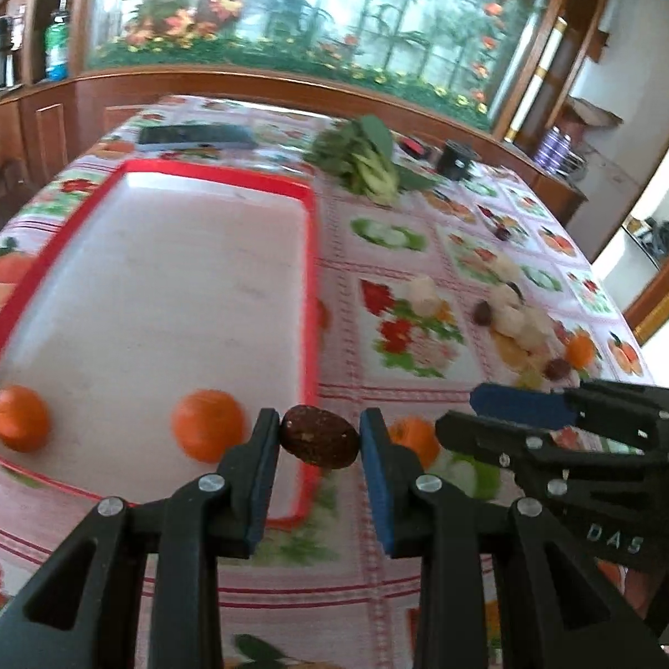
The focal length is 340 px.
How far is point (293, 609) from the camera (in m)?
0.120
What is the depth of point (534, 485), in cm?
8.6
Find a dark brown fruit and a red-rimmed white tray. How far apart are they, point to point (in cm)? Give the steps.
Dark brown fruit: pixel (318, 437), depth ≈ 10.9 cm
Red-rimmed white tray: pixel (176, 284), depth ≈ 22.8 cm
Offset across the image ≈ 12.2 cm
Depth offset = 22.8 - 10.9 = 11.9 cm
Distance = √(offset across the image² + depth offset²) = √(12.2² + 11.9²) = 17.0 cm
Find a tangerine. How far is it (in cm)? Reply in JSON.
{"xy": [207, 419], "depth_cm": 14.4}
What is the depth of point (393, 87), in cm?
107.2
